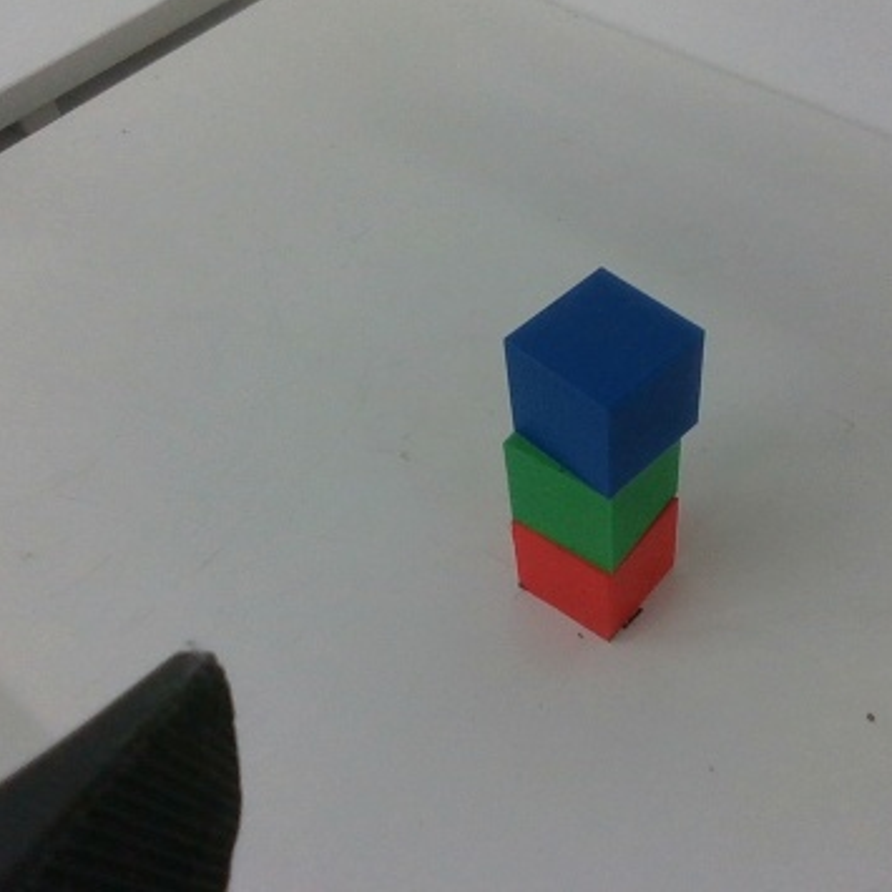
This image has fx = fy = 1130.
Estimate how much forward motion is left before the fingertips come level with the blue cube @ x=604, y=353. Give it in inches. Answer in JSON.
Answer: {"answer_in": 10.5}
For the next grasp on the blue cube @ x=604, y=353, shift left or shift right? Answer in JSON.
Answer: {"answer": "right"}
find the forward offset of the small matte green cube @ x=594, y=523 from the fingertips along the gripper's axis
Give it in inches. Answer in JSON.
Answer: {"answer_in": 11.5}
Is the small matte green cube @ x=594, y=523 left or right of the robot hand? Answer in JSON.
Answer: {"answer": "right"}
